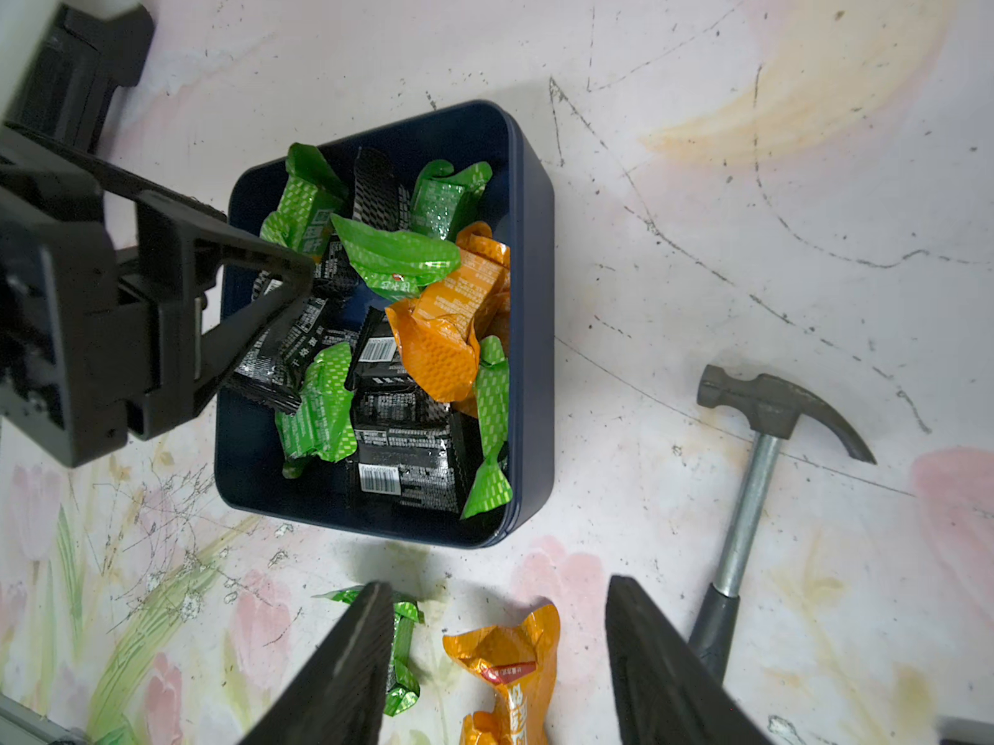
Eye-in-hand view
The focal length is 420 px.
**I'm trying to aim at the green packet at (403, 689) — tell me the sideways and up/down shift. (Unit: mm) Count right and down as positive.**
-53, 169

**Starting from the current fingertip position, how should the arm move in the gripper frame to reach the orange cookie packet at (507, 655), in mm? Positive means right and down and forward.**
5, 119, 59

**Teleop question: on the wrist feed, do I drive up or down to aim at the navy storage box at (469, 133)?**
up

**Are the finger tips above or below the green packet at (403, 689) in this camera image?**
Above.

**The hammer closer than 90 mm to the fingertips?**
Nope.

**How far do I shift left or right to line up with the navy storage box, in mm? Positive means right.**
-15

